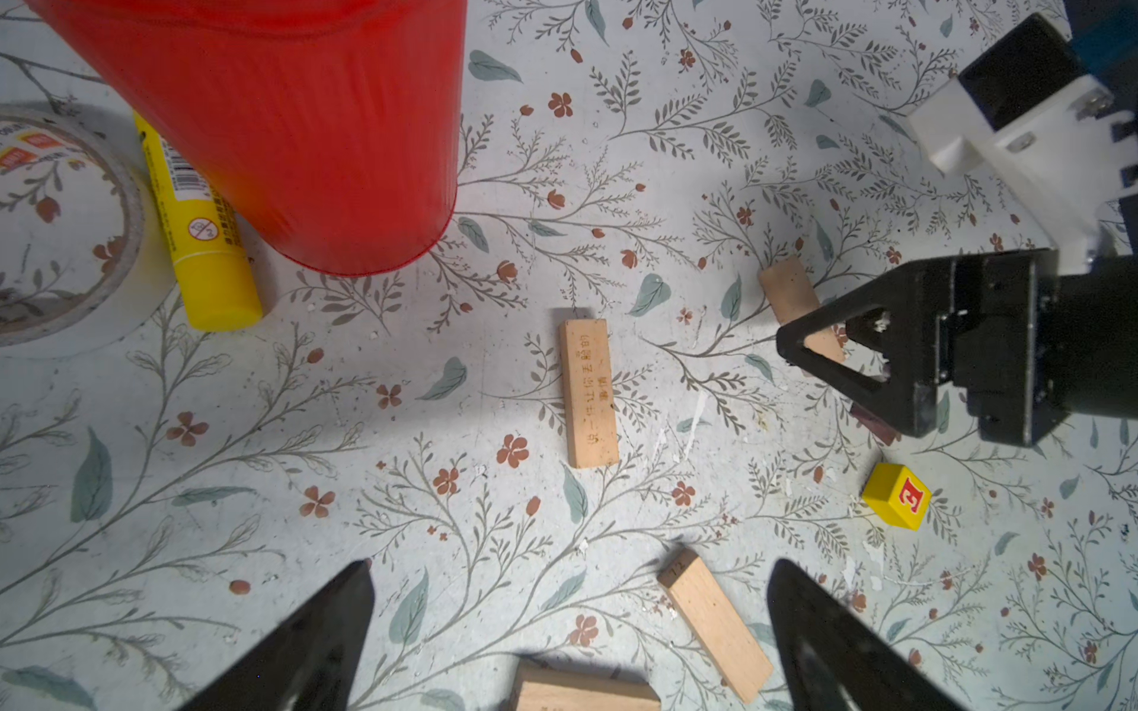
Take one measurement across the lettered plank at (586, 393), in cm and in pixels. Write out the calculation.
Actual size ≈ 2.7 cm
Opposite edges: (563, 395), (612, 391)
Size in pixels = √((612 - 563)² + (395 - 391)²) = 49 px
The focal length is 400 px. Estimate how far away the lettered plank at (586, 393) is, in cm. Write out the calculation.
Depth = focal length · actual size / size in pixels = 400 · 2.7 / 49 = 22.0 cm
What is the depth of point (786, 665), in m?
0.087
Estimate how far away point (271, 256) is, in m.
0.197
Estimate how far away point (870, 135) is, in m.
0.328
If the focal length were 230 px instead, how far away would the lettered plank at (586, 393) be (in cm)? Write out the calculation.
Depth = focal length · actual size / size in pixels = 230 · 2.7 / 49 = 12.7 cm
